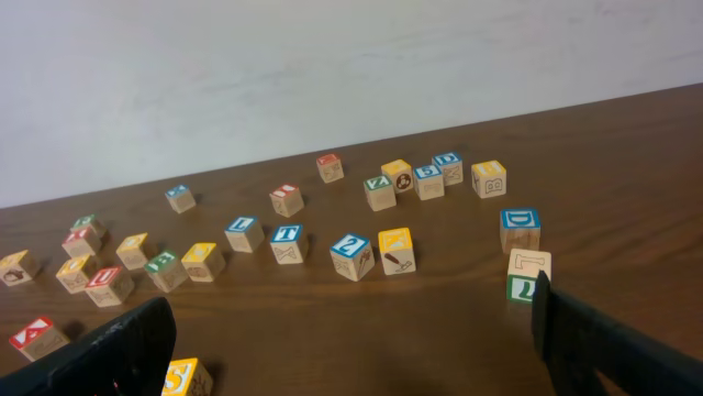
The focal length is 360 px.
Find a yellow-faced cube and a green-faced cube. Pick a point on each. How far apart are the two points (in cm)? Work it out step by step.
Yellow-faced cube: pixel (489, 174), depth: about 40.0 cm
Green-faced cube: pixel (165, 268), depth: about 37.8 cm
Offset in the image plane: about 36.8 cm
Depth offset = 40.0 - 37.8 = 2.2 cm
Straight-line distance = sqrt(offset in the image plane^2 + depth offset^2) = sqrt(36.8^2 + 2.2^2) = 36.9 cm
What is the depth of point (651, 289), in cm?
27.2
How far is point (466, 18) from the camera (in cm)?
51.8
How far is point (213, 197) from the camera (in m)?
0.567
